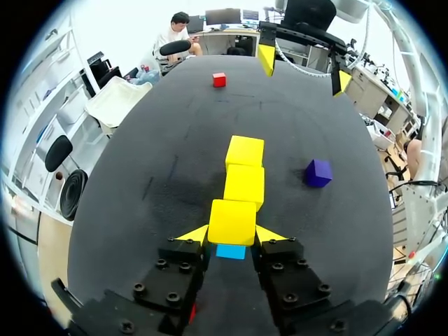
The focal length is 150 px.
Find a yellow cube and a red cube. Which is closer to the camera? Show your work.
Yellow cube: pixel (232, 218), depth: about 9.7 cm
Red cube: pixel (218, 77), depth: about 32.3 cm
Depths: 9.7 < 32.3
Answer: yellow cube
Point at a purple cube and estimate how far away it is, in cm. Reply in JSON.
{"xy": [318, 175], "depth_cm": 18.2}
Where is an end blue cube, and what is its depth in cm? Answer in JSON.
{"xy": [225, 251], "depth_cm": 13.9}
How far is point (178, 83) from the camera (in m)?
0.374
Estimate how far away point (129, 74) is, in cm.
142.8
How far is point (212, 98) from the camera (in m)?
0.320
